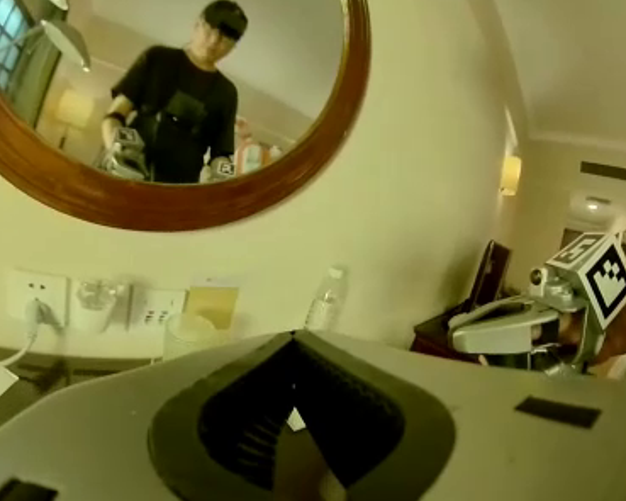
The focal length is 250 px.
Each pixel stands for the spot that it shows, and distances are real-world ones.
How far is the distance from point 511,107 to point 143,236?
2694 mm

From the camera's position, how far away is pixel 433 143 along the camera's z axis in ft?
2.78

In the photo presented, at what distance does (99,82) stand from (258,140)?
265 mm

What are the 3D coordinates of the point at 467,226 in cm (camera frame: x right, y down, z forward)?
(90.6, -11.3, 140.1)

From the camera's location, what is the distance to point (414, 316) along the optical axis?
1205 mm

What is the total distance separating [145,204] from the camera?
312 millimetres

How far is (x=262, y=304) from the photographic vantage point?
1.799ft

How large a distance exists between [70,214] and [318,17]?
1.858ft

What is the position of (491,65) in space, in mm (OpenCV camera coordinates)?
(1154, -1090, 1178)

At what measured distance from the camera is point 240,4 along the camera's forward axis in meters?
0.29

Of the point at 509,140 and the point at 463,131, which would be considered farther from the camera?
the point at 509,140

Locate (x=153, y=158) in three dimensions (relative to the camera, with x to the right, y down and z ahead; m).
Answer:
(-0.228, -0.125, 0.309)

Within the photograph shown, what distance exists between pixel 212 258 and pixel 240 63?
343 millimetres

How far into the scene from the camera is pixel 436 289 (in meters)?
1.31

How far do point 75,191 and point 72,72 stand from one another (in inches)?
6.42

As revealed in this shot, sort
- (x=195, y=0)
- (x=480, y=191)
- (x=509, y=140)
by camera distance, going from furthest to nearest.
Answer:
(x=509, y=140) > (x=480, y=191) > (x=195, y=0)

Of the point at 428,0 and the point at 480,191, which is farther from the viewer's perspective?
the point at 480,191

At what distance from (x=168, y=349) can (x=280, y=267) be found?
0.27 metres

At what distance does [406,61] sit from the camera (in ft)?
2.03

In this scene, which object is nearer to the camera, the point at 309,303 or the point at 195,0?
the point at 195,0

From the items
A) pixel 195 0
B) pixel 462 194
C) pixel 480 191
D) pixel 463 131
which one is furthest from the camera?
pixel 480 191

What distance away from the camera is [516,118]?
194.7cm

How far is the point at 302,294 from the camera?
2.038 feet
